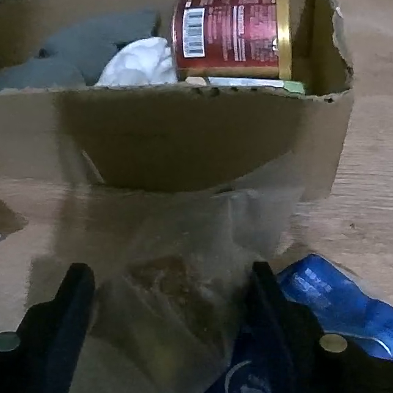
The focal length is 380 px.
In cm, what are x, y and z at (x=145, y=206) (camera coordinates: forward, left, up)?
(18.0, 2.4, -0.5)

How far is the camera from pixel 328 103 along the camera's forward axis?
115 millimetres

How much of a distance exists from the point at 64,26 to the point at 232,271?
8.43 inches

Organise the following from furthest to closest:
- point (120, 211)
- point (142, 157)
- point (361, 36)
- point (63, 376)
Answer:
point (361, 36) → point (120, 211) → point (142, 157) → point (63, 376)

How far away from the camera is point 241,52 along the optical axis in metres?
0.17

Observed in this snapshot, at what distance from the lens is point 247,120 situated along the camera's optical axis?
128 millimetres

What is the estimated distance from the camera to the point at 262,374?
0.11 m

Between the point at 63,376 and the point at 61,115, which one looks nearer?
the point at 63,376

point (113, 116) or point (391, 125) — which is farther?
point (391, 125)

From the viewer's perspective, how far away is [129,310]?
101mm

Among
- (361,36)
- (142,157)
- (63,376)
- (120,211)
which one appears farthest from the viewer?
(361,36)

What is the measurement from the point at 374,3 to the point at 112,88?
0.28 meters

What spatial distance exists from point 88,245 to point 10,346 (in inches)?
3.95

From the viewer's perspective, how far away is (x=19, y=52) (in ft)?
0.84

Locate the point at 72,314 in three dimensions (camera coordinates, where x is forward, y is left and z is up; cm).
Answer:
(8.9, 3.1, -3.1)

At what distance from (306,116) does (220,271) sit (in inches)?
2.30

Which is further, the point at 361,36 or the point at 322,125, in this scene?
the point at 361,36

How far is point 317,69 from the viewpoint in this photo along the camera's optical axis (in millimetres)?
193

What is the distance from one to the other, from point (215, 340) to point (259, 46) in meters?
0.13

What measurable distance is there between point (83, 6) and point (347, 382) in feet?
0.82

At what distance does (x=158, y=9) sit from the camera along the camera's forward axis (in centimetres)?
21.5

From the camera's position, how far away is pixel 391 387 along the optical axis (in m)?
0.07

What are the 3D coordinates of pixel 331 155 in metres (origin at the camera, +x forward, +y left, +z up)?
(0.138, -0.052, 0.015)
